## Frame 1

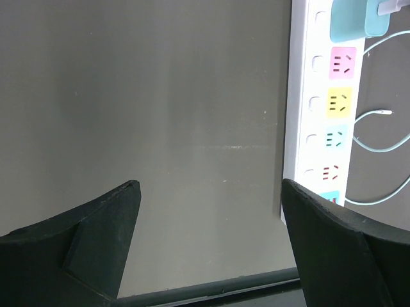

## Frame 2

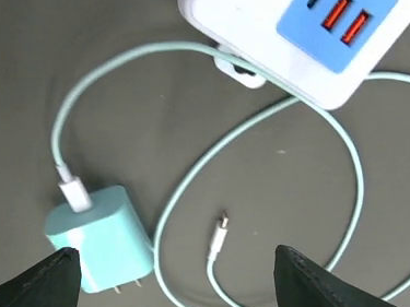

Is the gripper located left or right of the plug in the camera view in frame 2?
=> Right
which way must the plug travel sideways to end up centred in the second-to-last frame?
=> Left
